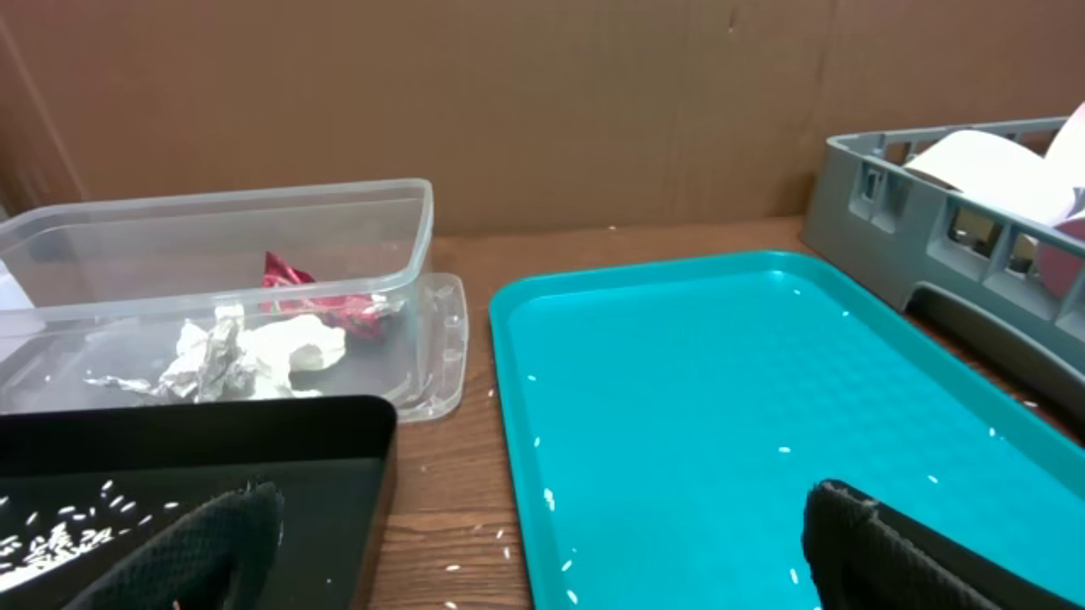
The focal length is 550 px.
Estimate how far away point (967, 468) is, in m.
0.30
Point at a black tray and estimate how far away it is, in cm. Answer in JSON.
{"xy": [178, 454], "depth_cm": 32.4}
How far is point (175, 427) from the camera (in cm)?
31.5
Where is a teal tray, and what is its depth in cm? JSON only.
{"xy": [717, 380], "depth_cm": 37.3}
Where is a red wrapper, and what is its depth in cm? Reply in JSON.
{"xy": [351, 312], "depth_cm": 31.0}
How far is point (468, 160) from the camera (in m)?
0.58
